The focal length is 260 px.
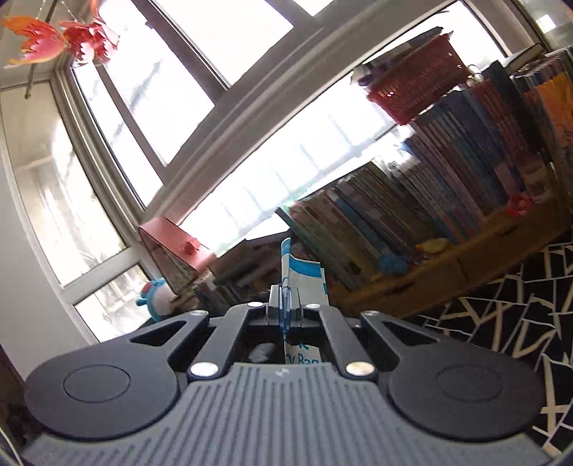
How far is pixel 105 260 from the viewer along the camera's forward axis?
2.953 ft

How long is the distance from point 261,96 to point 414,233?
464mm

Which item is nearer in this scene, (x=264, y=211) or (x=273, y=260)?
(x=273, y=260)

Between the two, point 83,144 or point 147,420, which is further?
point 83,144

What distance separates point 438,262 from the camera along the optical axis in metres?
0.414

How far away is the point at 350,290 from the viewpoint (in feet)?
1.788

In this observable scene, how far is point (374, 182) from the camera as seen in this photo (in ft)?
1.579

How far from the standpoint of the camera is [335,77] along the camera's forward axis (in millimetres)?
533

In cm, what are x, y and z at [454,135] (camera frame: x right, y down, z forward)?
(28.9, -15.4, 36.2)

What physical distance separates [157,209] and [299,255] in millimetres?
630

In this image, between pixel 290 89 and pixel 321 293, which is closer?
pixel 321 293

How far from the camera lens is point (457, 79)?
33.8 cm

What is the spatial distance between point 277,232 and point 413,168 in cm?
30.0

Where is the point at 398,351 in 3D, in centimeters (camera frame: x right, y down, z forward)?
(3.0, 3.3, 6.0)

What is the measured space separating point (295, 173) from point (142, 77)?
69.7cm

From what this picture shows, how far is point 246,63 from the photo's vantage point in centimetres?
60.9

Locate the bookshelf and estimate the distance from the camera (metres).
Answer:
(448, 201), 0.386 metres

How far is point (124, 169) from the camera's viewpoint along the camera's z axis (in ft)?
3.328
